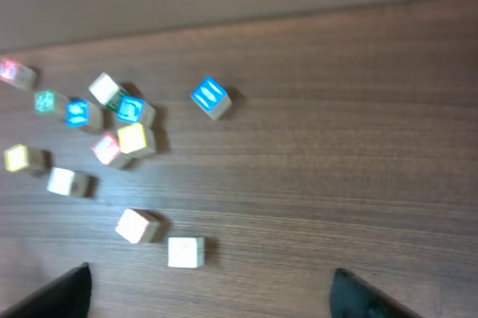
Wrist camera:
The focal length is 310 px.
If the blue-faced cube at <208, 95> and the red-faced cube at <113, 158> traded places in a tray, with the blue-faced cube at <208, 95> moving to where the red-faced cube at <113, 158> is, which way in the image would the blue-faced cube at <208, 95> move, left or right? left
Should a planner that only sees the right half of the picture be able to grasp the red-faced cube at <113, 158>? no
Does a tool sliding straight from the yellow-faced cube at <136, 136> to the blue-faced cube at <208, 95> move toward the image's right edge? yes
